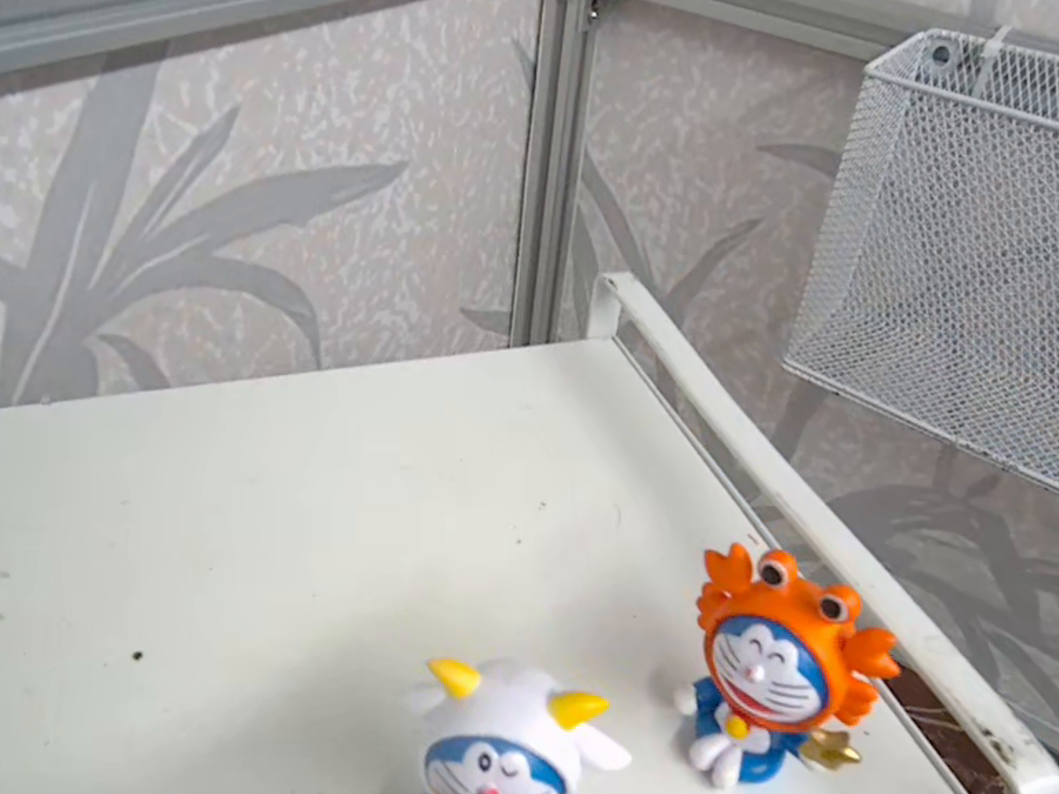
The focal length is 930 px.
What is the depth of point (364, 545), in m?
0.247
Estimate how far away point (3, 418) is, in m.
0.274
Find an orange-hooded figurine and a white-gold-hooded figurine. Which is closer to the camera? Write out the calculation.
Orange-hooded figurine: at (796, 662), depth ≈ 17.8 cm
White-gold-hooded figurine: at (510, 742), depth ≈ 15.5 cm
Comparison: 15.5 < 17.8
Closer to the camera: white-gold-hooded figurine
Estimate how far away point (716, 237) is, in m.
0.727
